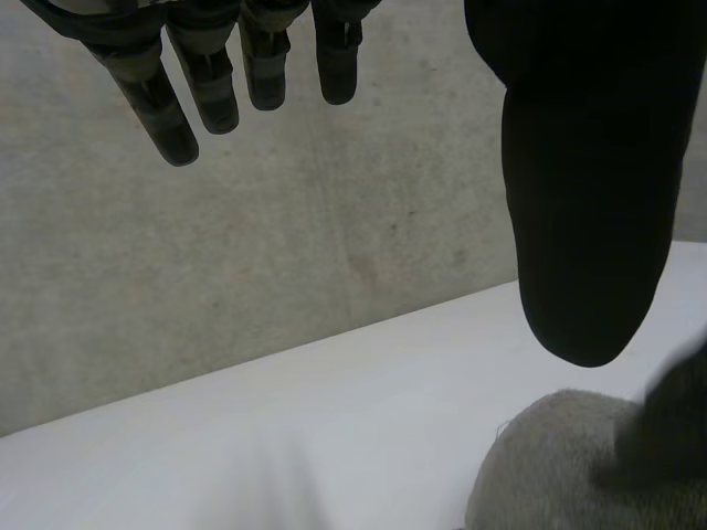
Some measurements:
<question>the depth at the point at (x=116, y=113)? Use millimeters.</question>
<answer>The point at (x=116, y=113) sits about 587 millimeters away.</answer>
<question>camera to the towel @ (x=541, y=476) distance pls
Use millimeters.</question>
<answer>I'd say 204 millimeters.</answer>
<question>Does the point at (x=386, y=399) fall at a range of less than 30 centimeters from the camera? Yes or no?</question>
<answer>No.</answer>
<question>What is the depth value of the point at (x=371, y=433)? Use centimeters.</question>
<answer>Maybe 41.0 centimeters.</answer>
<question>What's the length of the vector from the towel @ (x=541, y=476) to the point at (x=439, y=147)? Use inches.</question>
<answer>Estimated: 24.1 inches.</answer>
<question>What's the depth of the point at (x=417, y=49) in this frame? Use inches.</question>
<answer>Its depth is about 27.5 inches.</answer>
